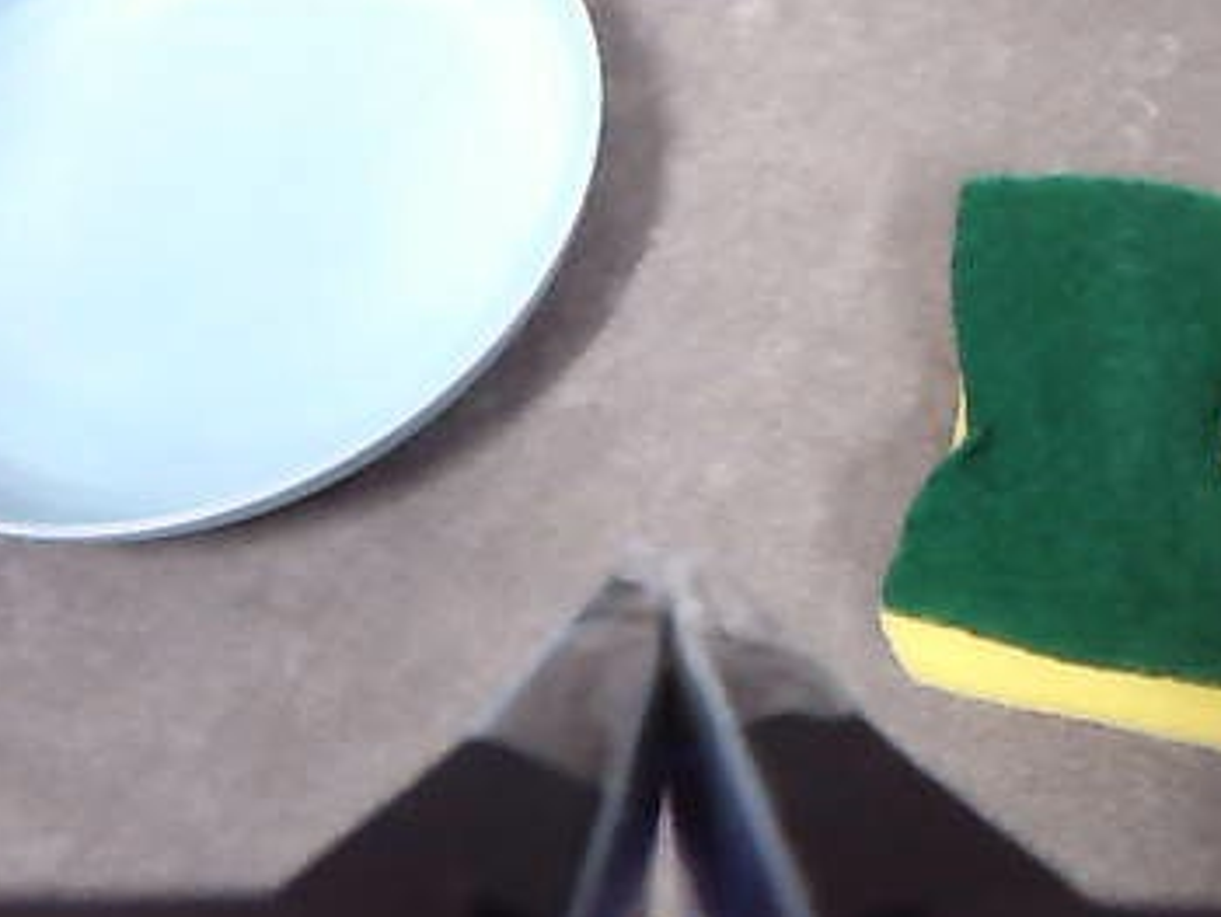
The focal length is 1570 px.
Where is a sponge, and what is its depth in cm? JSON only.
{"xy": [1100, 455], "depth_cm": 28.4}
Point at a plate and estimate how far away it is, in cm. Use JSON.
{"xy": [193, 186], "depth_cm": 38.9}
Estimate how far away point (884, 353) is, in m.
0.341
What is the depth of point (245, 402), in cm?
35.1
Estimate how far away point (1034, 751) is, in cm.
29.1
